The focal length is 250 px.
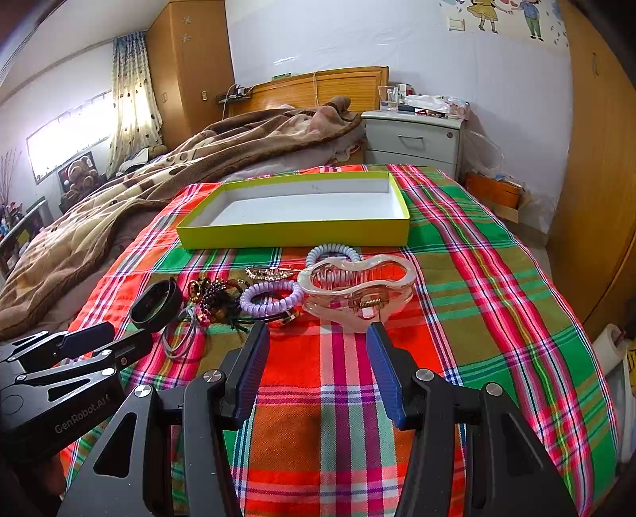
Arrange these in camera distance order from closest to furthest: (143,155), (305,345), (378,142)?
1. (305,345)
2. (378,142)
3. (143,155)

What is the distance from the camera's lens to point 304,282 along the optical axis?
0.577 feet

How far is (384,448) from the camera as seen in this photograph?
0.107 m

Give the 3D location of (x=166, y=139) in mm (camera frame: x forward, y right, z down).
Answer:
(1910, -1528, -1302)

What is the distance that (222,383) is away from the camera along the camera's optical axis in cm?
7.3

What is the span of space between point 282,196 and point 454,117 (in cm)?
89.9

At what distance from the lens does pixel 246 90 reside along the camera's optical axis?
155.5cm

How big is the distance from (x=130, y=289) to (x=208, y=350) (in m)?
0.158

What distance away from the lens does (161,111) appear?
171.6cm

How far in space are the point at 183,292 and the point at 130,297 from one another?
0.260ft

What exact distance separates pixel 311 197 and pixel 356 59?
55.26 inches

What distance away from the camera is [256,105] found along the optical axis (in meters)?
1.595

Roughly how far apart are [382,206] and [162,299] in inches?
11.70

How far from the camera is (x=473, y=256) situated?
0.223 metres

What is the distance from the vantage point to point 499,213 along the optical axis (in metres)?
0.897

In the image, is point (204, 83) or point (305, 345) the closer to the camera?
point (305, 345)

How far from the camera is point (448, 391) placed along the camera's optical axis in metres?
0.065

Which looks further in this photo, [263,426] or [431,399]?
[263,426]

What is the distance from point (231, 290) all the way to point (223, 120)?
1.525 meters

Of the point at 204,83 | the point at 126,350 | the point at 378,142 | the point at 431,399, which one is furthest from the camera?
the point at 204,83

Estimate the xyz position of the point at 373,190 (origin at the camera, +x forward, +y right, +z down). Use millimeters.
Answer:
(357, 89, -118)

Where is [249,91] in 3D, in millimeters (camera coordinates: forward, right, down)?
(1547, -542, -1417)

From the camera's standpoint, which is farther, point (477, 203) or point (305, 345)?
point (477, 203)
